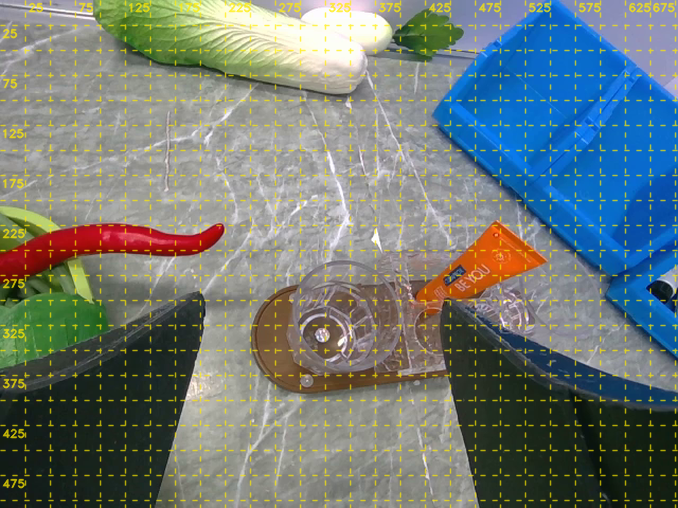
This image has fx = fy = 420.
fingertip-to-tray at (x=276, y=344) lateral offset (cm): left 5.0
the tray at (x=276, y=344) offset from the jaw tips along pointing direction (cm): 9.4
